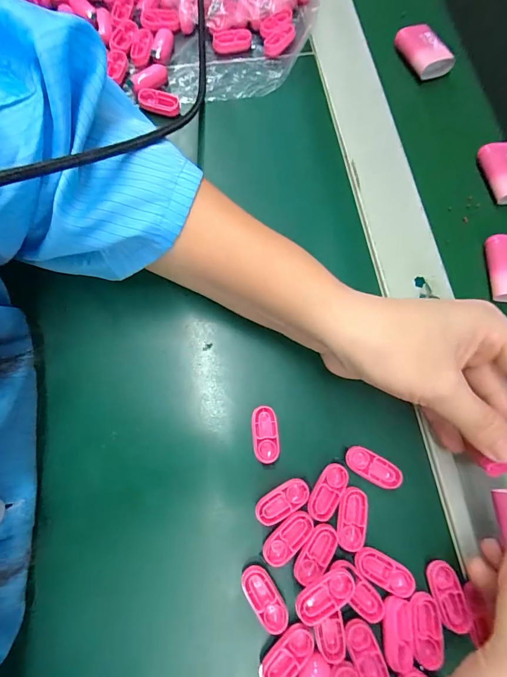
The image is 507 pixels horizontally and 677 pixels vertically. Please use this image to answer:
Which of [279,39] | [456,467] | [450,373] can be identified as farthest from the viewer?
[279,39]

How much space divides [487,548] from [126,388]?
282 mm

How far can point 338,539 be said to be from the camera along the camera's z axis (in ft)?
0.69

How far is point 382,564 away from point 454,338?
0.446 feet

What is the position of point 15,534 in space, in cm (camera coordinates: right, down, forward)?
(-13.2, 10.9, 20.1)

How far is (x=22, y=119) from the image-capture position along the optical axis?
0.565 feet

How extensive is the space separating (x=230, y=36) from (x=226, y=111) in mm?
61

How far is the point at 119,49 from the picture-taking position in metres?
0.30

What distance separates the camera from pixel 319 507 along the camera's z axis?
215 millimetres

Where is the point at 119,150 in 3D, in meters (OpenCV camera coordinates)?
(-0.070, -0.098, 0.189)

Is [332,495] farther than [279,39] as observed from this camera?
No

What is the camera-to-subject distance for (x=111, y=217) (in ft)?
0.62

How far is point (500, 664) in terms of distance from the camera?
0.454ft

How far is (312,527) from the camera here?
212 millimetres

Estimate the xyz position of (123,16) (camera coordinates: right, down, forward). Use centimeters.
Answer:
(-11.2, -27.7, 31.1)

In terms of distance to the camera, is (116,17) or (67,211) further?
(116,17)

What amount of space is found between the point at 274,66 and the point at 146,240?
233mm

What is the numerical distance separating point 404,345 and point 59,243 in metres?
0.19

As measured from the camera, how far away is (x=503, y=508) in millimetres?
179

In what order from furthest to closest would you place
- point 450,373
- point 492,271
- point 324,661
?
1. point 492,271
2. point 324,661
3. point 450,373

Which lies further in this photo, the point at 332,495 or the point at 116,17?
the point at 116,17

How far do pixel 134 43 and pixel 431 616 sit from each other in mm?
463

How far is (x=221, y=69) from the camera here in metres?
0.31
